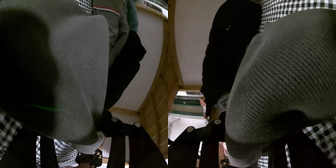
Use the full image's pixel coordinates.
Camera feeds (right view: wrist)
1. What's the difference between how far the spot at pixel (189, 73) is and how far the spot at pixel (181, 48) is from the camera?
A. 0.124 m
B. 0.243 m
B
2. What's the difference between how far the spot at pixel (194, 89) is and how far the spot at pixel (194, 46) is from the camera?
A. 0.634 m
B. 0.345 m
B
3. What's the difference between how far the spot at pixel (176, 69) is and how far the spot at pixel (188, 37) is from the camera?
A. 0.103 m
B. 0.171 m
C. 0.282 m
B
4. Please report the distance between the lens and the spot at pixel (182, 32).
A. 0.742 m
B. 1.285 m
A
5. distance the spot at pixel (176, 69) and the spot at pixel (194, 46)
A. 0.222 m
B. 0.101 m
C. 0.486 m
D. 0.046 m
C
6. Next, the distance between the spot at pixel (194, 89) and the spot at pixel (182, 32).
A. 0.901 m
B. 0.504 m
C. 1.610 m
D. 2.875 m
A
